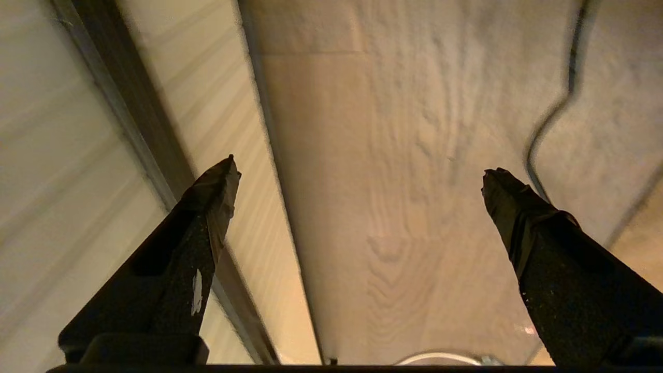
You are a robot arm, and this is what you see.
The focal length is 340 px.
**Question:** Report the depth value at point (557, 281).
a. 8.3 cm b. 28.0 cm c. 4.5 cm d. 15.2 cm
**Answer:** a.

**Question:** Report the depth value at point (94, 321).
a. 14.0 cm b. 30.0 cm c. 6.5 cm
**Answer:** c.

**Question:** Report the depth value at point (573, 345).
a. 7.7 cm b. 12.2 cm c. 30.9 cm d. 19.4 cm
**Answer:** a.

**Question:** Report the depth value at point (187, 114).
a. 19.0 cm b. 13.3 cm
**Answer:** a.

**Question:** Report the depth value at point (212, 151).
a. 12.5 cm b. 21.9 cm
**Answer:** b.

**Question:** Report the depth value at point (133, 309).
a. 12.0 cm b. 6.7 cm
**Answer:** b.

